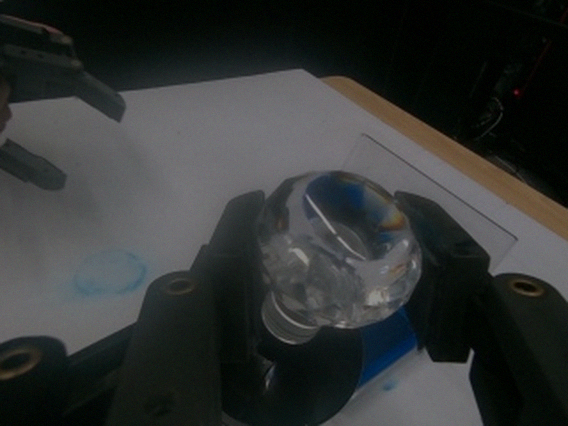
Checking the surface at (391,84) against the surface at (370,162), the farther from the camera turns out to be the surface at (391,84).
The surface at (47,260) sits 290 mm from the camera.
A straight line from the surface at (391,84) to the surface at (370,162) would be 1339 mm long.
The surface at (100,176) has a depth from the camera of 372 mm.
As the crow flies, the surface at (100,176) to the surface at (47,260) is 107 mm.
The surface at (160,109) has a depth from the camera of 486 mm.
